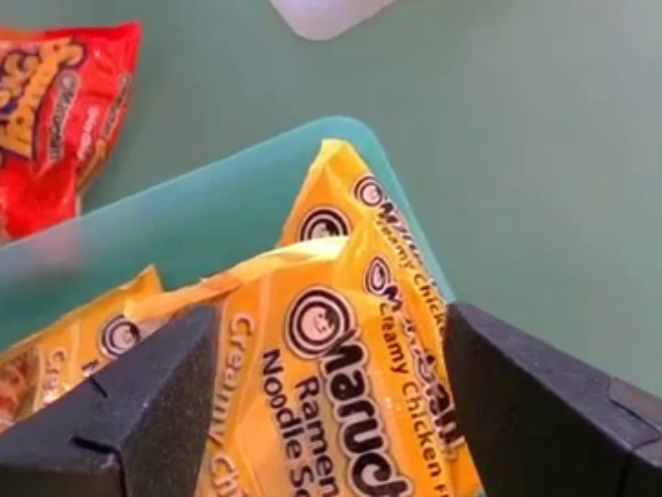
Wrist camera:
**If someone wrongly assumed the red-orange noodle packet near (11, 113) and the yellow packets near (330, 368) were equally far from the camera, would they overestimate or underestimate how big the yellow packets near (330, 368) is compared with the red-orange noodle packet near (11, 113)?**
overestimate

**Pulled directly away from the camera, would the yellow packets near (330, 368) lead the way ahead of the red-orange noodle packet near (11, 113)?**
no

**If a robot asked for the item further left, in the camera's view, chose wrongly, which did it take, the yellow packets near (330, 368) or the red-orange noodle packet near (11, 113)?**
the yellow packets

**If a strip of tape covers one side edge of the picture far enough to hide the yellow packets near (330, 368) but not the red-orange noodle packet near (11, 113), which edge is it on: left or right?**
right

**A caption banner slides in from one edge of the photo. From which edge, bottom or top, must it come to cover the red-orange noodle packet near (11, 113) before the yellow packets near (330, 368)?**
top

